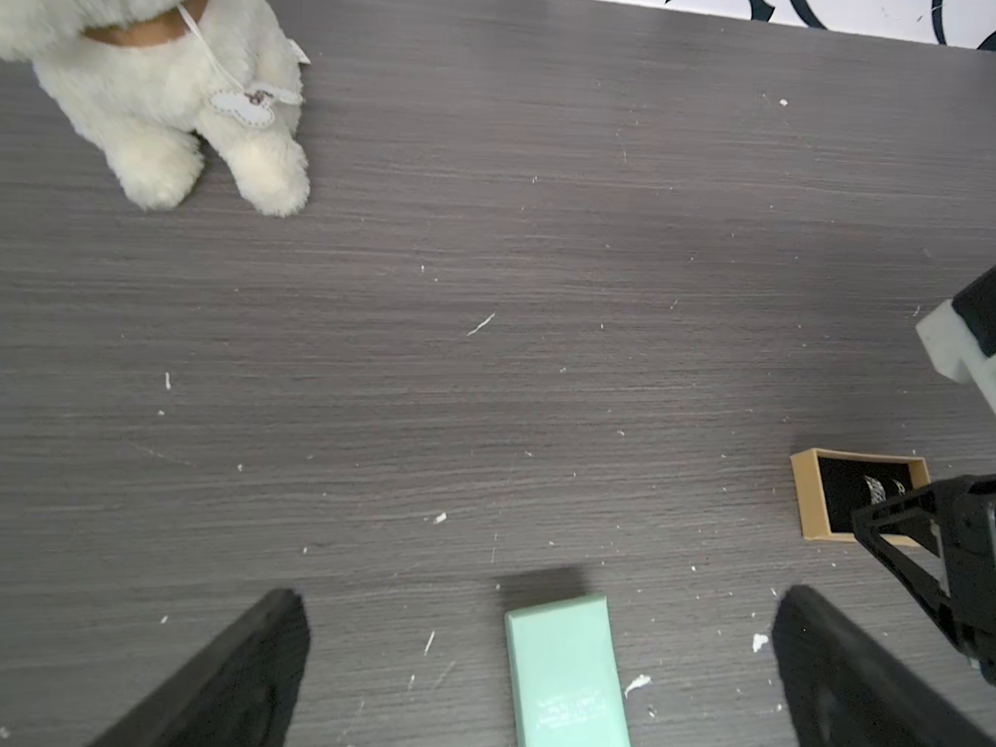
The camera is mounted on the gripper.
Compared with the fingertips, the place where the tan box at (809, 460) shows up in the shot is higher.
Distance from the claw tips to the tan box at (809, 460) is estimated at 27.9 cm.
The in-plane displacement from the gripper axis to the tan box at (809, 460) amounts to 17.5 cm right and 11.7 cm down.
